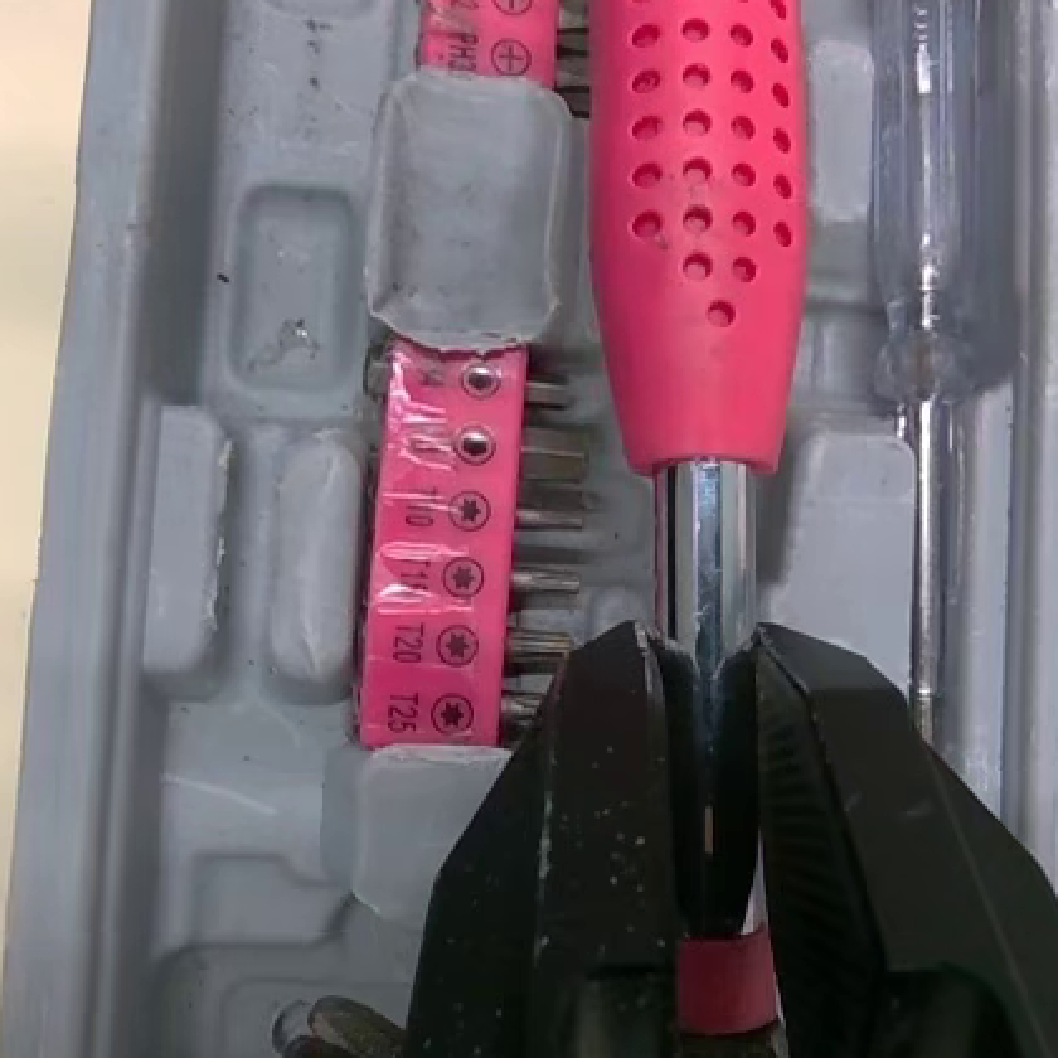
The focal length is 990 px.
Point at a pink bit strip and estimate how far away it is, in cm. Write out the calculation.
Location: (454, 416)
Opposite edges: (426, 740), (455, 353)
Size in the image = √((455 − 426)² + (740 − 353)²) = 388 px
Physical size ≈ 4.4 cm
Distance from the camera = focal length × physical size ÷ size in the image = 990 × 4.4 ÷ 388 = 11.2 cm
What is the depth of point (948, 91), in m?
0.125
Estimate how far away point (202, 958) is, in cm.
11.5
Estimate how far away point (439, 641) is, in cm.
11.0
